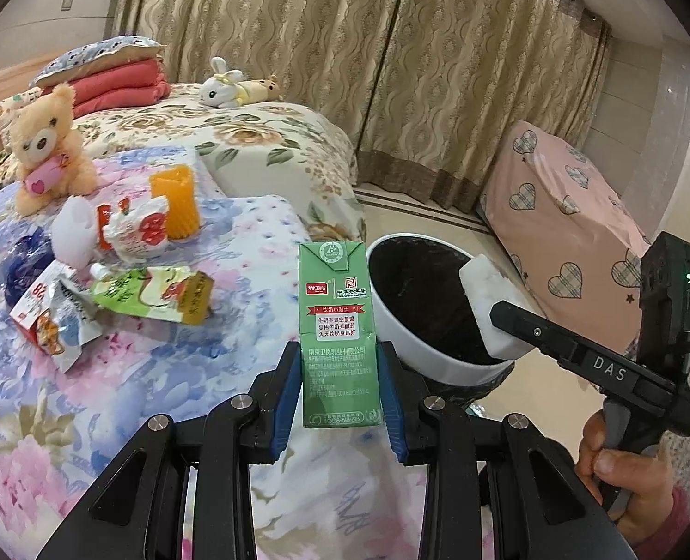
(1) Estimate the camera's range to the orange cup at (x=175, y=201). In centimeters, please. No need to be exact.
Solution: 26
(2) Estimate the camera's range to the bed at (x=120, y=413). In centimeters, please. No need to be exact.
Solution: 14
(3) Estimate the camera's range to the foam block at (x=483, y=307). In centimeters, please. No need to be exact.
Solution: 19
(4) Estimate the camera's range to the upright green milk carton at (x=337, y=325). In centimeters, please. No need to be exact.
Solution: 12
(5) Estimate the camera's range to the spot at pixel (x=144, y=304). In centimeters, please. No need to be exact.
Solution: 19
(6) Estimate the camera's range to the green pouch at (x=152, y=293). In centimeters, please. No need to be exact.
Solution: 20
